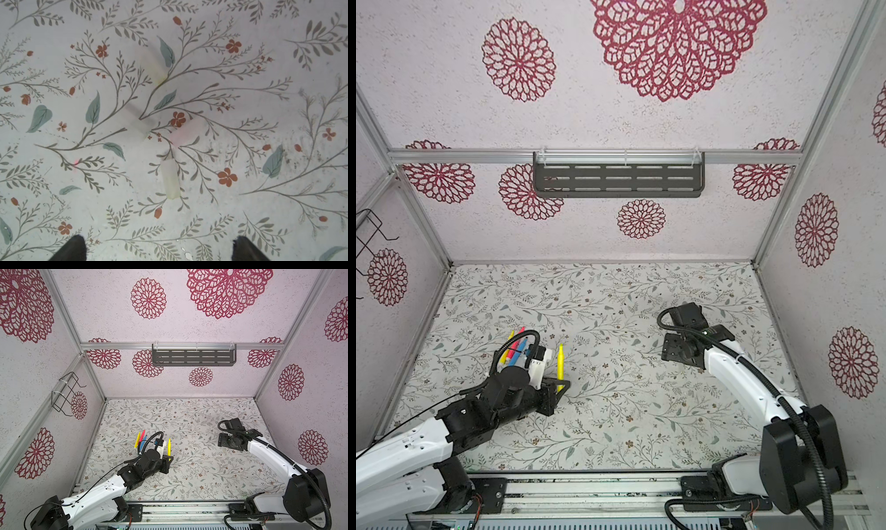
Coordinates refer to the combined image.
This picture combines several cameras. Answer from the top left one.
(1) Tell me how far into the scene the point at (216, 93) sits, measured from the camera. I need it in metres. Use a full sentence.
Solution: The camera sees the point at (216, 93) at a depth of 0.201 m.
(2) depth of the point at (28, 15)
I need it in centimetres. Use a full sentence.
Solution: Measured from the camera, the point at (28, 15) is 20.0 cm away.
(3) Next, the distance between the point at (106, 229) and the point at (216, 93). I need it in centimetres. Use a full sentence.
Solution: The 3D distance between the point at (106, 229) and the point at (216, 93) comes to 17.7 cm.
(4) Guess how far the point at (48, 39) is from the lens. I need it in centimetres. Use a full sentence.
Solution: The estimated depth of the point at (48, 39) from the camera is 20.0 cm.
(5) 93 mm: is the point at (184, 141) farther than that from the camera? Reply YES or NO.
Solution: YES
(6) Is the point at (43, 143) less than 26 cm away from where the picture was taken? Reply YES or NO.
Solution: YES
